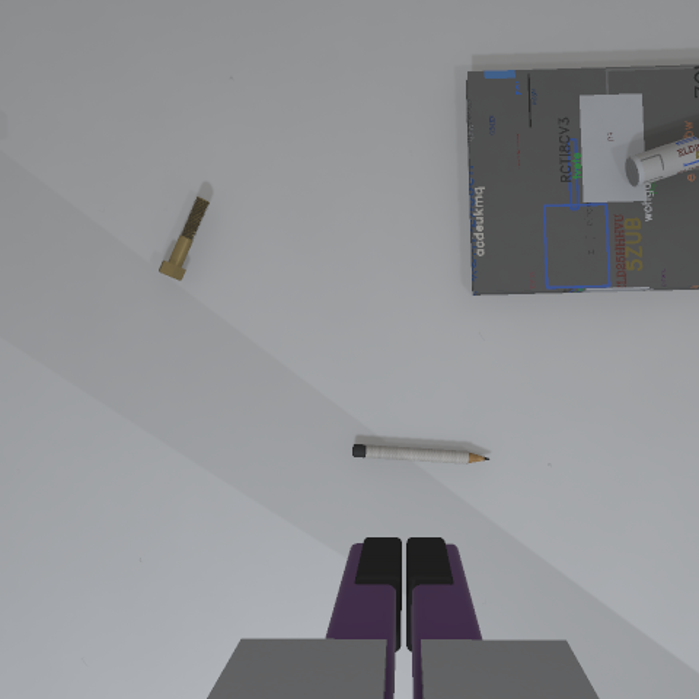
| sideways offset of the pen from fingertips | Right by 0.8 cm |
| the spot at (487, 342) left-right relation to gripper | Right |
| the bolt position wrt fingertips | Left by 15.4 cm, up by 12.8 cm, forward by 28.9 cm |
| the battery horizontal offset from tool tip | Right by 18.4 cm |
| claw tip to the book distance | 35.1 cm |
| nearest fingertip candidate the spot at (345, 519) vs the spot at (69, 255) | The spot at (345, 519) |
